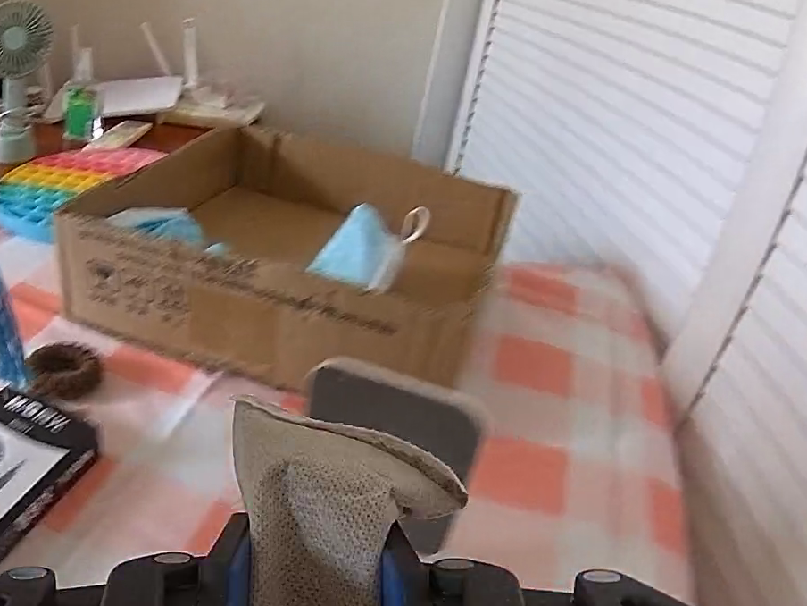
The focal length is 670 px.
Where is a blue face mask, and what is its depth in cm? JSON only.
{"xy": [361, 255], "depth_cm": 42.3}
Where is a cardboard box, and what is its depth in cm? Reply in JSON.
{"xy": [271, 194], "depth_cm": 59.0}
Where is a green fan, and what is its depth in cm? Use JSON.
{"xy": [13, 37], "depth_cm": 69.9}
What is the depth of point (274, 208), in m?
0.568
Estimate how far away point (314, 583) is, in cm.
11.8
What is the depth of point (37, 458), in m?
0.297
